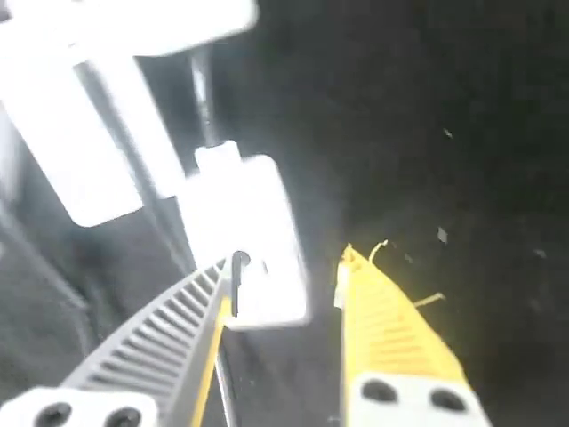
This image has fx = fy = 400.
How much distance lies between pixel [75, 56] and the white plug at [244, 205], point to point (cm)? approx. 6.0 cm
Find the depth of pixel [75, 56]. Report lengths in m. approx. 0.106 m
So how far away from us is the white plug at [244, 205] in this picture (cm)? approx. 12.4 cm
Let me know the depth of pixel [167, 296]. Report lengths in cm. approx. 10.4 cm
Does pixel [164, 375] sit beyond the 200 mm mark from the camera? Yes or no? no
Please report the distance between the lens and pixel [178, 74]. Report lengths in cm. approx. 11.0 cm
